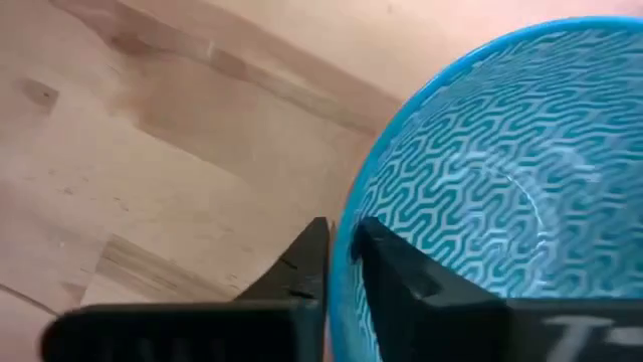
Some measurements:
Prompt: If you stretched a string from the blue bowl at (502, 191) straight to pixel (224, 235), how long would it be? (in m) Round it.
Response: Looks like 0.11 m.

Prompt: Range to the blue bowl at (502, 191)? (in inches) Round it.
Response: Depth: 5 in.

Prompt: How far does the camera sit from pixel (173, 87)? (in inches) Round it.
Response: Depth: 5 in.

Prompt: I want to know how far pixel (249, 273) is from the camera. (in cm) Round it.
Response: About 14 cm.

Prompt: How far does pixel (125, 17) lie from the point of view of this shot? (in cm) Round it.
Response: 14 cm from the camera.

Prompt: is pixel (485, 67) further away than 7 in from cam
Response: no

